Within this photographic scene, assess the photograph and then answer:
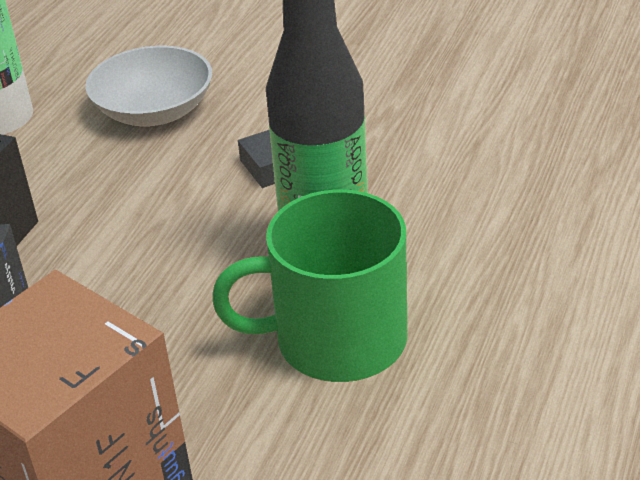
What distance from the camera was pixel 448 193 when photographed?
2.770ft

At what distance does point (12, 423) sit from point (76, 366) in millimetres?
35

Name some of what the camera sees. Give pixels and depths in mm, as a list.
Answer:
- bowl (149, 84): 972 mm

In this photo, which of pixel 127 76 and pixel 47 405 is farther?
pixel 127 76

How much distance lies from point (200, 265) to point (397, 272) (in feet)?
0.581

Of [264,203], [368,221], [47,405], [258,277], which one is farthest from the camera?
[264,203]

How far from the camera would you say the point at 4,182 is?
796mm

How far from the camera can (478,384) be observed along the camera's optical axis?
0.699m

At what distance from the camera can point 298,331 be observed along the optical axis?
0.691 metres

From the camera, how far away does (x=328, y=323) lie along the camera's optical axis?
0.675 m

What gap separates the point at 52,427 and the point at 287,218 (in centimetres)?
29.0

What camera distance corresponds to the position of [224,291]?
2.261ft

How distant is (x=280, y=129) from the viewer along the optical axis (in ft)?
2.311

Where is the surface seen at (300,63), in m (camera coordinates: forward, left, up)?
(0.677, 0.011, 0.103)

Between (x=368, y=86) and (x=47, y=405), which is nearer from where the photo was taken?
(x=47, y=405)

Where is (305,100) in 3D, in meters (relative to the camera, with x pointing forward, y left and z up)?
(0.684, 0.009, 0.082)

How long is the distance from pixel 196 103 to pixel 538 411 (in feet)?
1.281

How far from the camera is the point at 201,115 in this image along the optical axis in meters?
0.942
